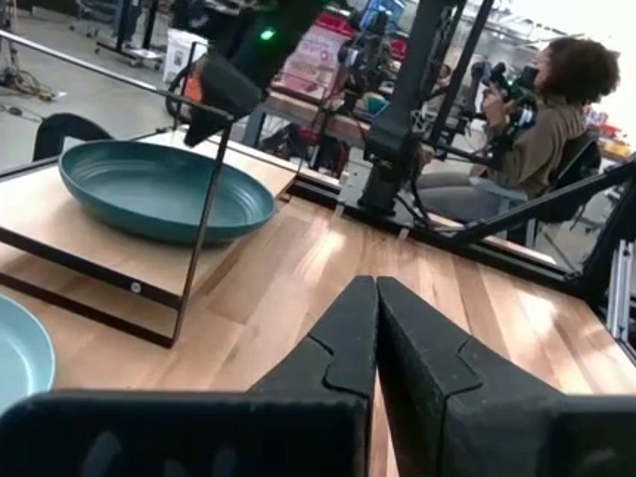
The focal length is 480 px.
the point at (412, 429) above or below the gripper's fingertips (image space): below
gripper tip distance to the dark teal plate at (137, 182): 44 cm
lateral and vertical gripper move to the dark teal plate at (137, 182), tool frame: left by 21 cm, then down by 8 cm
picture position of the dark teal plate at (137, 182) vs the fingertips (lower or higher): higher
